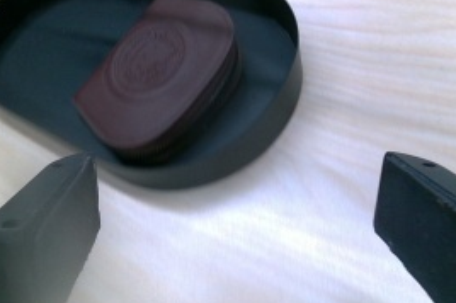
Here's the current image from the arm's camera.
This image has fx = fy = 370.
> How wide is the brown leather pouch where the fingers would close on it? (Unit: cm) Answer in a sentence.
That'd be about 10.6 cm.
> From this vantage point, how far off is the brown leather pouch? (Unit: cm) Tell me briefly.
21.5 cm or so.
